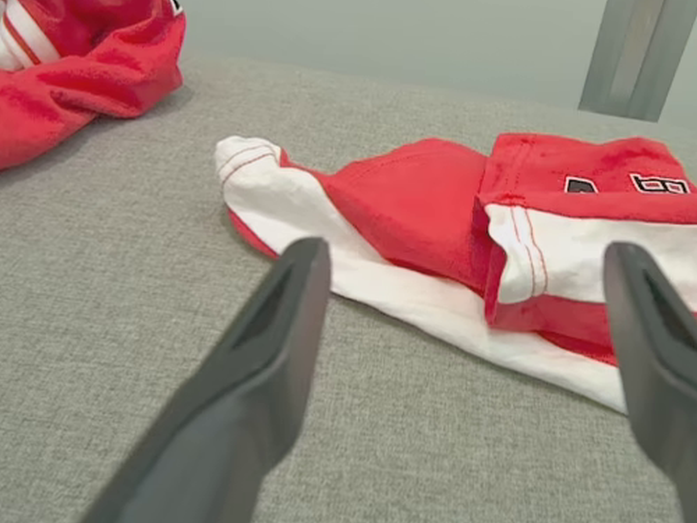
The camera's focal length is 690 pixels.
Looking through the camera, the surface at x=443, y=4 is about 0.70 m away.
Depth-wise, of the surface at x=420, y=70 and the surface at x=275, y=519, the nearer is the surface at x=275, y=519.
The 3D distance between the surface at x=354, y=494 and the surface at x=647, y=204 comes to 0.15 m.
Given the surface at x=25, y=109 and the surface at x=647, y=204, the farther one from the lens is the surface at x=25, y=109.
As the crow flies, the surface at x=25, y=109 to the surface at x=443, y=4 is 0.49 m.
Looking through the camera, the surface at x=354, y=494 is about 0.21 m away.
